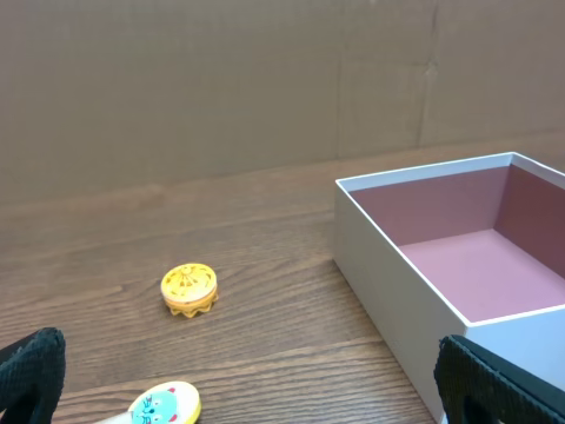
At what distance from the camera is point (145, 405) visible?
0.246 m

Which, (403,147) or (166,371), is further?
(403,147)

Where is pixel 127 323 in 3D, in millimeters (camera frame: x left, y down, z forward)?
(140, 100, 333)

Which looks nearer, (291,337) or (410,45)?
(291,337)

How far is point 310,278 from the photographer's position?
1.246ft

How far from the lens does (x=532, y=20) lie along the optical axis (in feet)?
1.987

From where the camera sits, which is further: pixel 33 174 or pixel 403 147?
pixel 403 147

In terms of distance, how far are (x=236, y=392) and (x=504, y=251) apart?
12.08 inches

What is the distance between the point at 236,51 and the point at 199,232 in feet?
0.843

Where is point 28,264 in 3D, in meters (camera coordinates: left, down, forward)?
(0.292, 0.060, 0.416)

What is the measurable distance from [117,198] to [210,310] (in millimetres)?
298

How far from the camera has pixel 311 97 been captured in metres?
0.580

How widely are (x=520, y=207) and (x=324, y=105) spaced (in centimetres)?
30.5

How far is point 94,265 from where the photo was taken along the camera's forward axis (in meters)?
0.409

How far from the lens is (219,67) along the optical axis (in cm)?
52.8

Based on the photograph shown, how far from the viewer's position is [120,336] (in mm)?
320

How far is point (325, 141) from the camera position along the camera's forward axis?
0.622 metres

